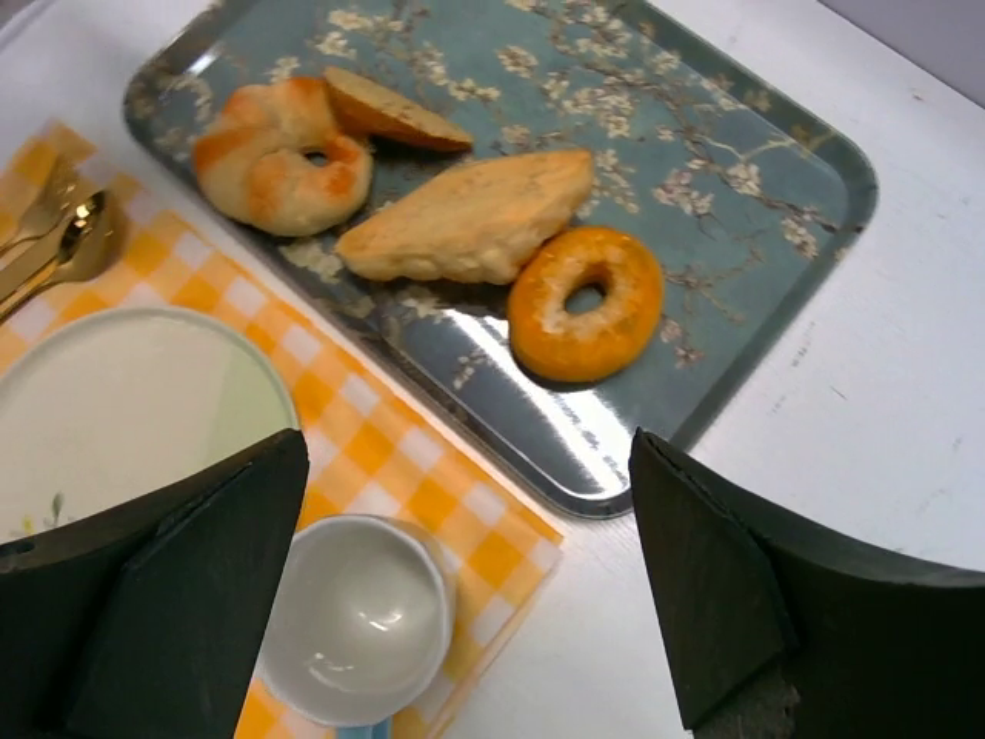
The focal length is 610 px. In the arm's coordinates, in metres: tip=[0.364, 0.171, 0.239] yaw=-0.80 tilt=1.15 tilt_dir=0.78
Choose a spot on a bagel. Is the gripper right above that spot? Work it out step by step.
Bagel: at (587, 300)
Going straight down, the gripper lands at: (487, 501)
Offset right in the picture ~ 0.061 m
Offset up in the picture ~ 0.125 m
Picture right, in the arm's axes = (cos(yaw), sin(yaw)) = (cos(-0.80), sin(-0.80)) = (0.697, -0.717)
Picture up, in the arm's axes = (-sin(yaw), cos(yaw)) = (0.717, 0.697)
Move = offset right * picture right + offset up * picture up = 0.061 * (0.697, -0.717) + 0.125 * (0.717, 0.697) = (0.132, 0.043) m
Goal = tip + move = (0.364, 0.171) + (0.132, 0.043) = (0.496, 0.214) m
Distance to move = sqrt(0.132**2 + 0.043**2) = 0.139 m
Lined up (within 0.02 m)? 0.139 >= 0.02, so no
